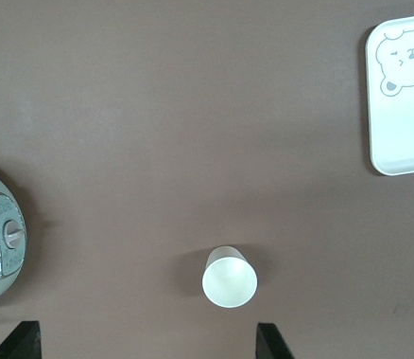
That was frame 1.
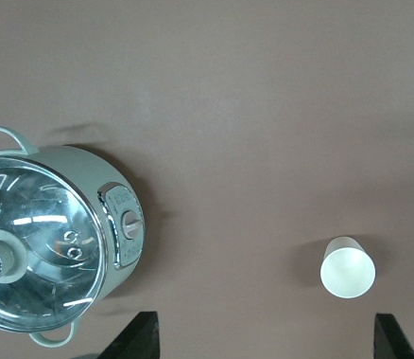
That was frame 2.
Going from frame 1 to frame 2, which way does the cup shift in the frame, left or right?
Right.
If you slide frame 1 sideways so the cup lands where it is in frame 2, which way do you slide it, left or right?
Right.
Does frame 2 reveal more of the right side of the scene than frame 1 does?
No.
